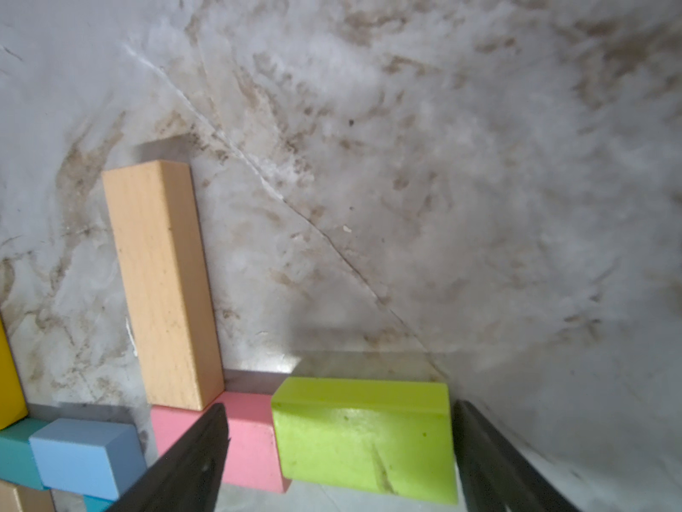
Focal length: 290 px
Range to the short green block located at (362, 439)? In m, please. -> About 0.093 meters.
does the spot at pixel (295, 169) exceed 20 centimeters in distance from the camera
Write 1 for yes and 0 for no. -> 0
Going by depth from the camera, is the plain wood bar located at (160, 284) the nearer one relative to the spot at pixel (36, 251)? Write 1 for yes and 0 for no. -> 1
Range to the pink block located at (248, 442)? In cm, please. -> About 10.8 centimeters.
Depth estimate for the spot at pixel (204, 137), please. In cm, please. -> About 10.8 centimeters.
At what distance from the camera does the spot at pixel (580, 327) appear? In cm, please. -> About 8.2 centimeters.
